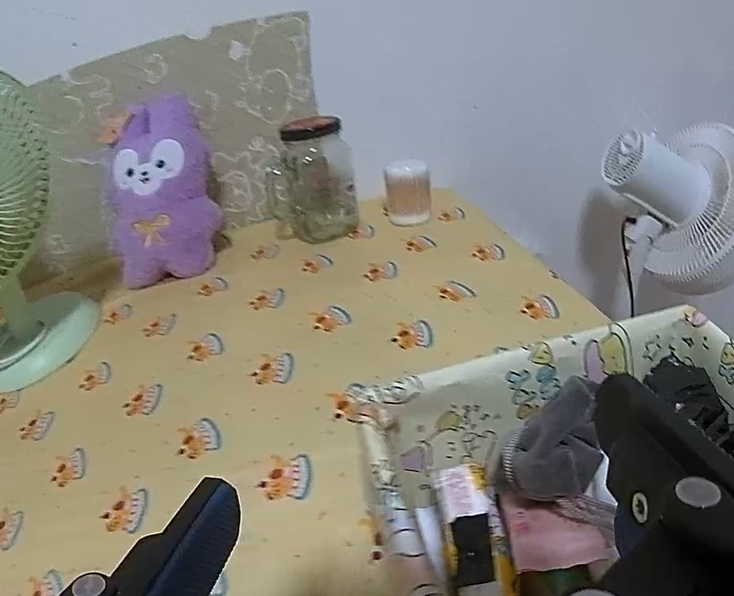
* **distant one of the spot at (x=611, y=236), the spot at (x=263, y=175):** the spot at (x=611, y=236)
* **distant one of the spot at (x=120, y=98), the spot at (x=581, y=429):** the spot at (x=120, y=98)
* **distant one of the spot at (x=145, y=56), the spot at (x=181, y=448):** the spot at (x=145, y=56)
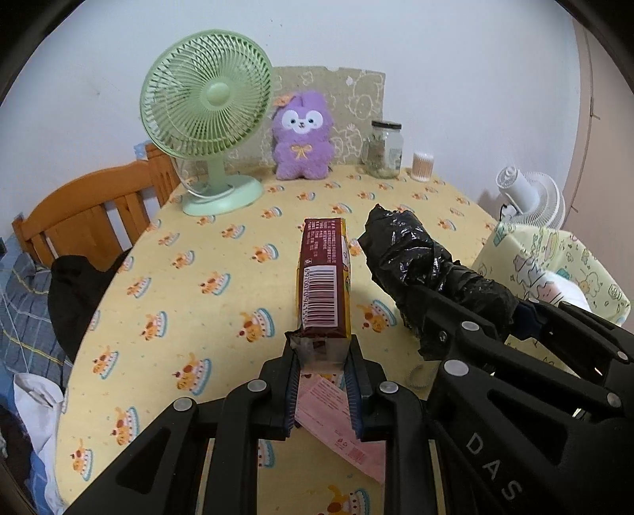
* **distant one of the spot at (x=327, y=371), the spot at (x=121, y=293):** the spot at (x=121, y=293)
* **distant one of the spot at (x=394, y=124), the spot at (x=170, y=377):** the spot at (x=394, y=124)
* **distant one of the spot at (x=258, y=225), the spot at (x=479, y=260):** the spot at (x=258, y=225)
